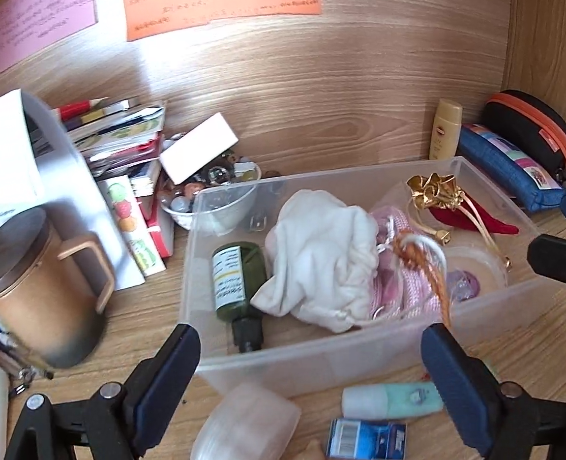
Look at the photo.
How far away from the viewer does the pink pouch located at (404,282) sit? 17 cm from the camera.
Estimate the distance from the camera to the green bottle located at (232,282). I'd estimate 21 cm.
Compare the depth of the spot at pixel (430,305) and the spot at pixel (194,166); which is closer to the camera? Pretty sure it's the spot at pixel (430,305).
How much extra distance from the camera does the white cloth pouch located at (321,247) have compared with the translucent round tub located at (244,434)? Around 7 cm, I think.
Find the difference in distance from the camera, the spot at pixel (493,364) versus the blue box located at (368,439). It's 3 cm farther away.
Depth reading at the mint tube located at (389,399)? About 16 cm.
what depth is the gold bow located at (459,218) at The camera is 19 cm from the gold bow located at (459,218).
Between the spot at pixel (413,307) and the spot at pixel (389,174), which is nearer the lens? The spot at pixel (413,307) is closest.
